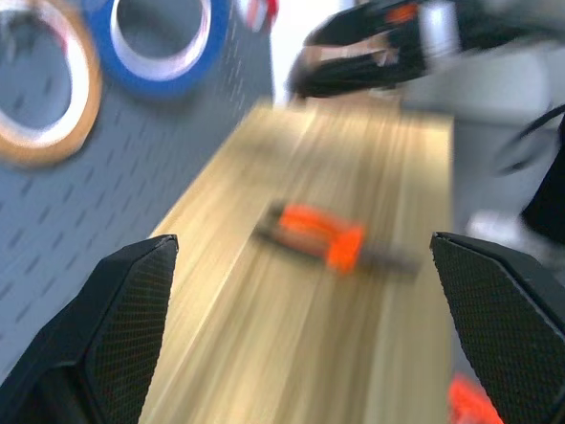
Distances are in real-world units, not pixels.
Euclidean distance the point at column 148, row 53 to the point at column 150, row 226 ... 0.157 m
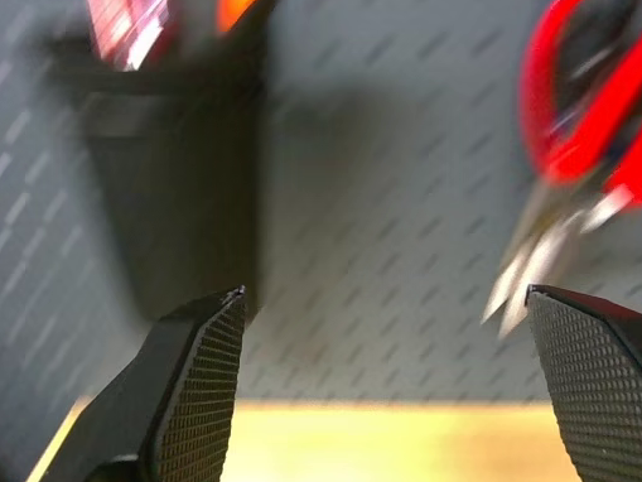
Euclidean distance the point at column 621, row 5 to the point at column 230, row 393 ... 0.188 m
